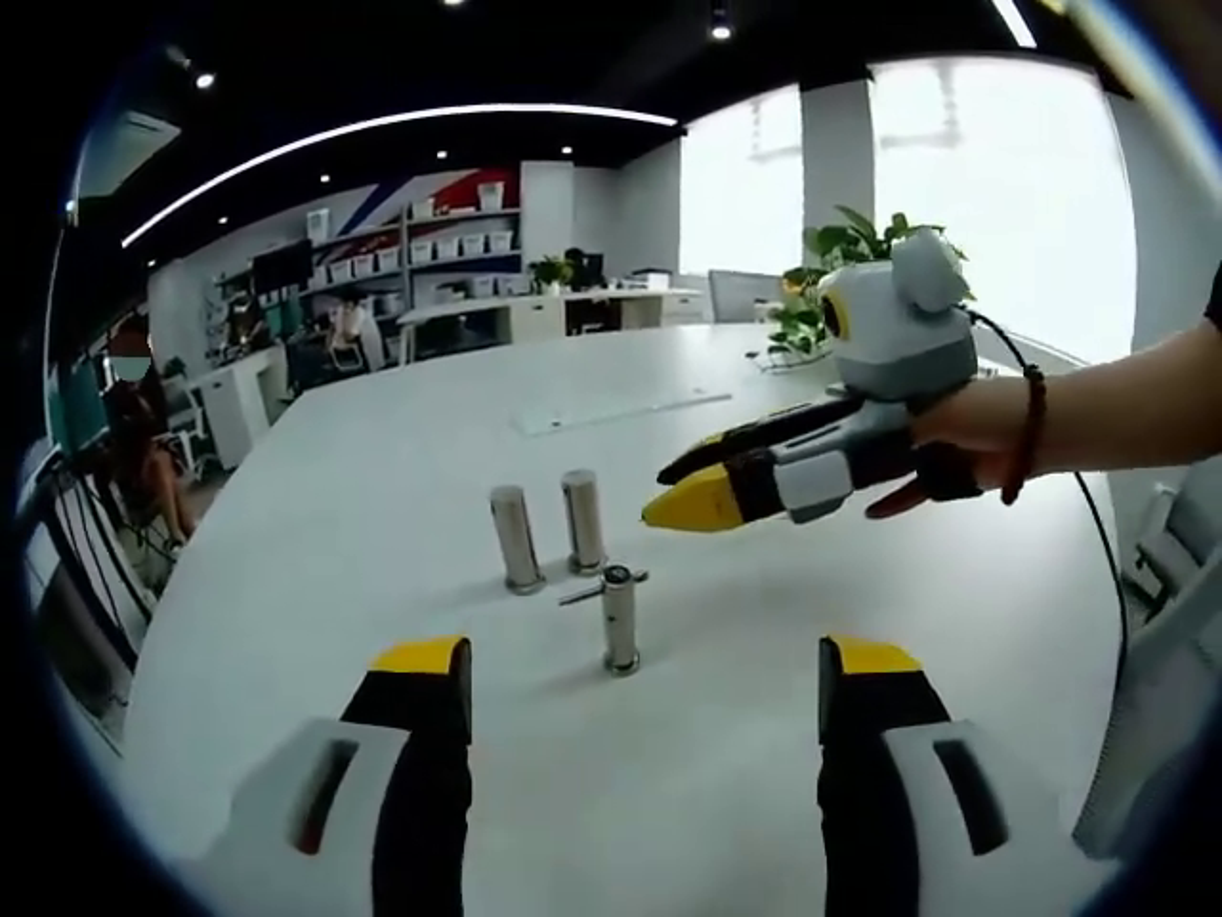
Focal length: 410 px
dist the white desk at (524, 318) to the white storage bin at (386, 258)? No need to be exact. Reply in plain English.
Close to 2.88 m.
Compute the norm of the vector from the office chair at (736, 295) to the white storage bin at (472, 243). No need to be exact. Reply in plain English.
Looks like 4.14 m.
